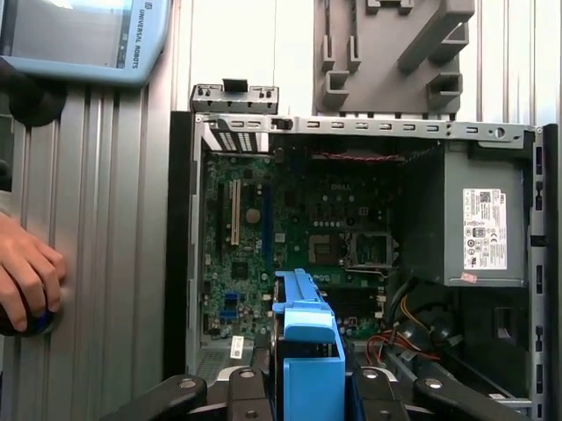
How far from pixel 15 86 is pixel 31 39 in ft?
0.238

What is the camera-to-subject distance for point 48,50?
45.0cm

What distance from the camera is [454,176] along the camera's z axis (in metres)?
0.332

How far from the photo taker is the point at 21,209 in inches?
18.58

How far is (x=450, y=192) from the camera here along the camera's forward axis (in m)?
0.331

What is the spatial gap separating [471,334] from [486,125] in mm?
279

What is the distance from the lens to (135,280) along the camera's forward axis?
0.475m

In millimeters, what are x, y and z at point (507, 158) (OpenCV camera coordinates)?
(218, -55, 331)

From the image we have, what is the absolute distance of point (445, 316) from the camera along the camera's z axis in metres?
0.474

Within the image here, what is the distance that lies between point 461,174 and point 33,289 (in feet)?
1.614

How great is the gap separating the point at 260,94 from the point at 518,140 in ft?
0.826

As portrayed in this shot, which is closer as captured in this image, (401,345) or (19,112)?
(401,345)

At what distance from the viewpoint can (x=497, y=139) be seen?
1.049 feet

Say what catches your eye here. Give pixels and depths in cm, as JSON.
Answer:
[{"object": "blue carrier", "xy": [307, 346], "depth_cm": 12.6}, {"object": "teach pendant", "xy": [78, 35], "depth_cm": 45.2}]

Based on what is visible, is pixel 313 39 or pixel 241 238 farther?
pixel 313 39

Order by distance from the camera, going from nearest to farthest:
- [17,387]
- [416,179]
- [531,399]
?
[531,399] < [416,179] < [17,387]

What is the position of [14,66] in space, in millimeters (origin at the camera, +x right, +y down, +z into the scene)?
(-342, -191, 441)

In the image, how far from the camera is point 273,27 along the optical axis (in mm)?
495
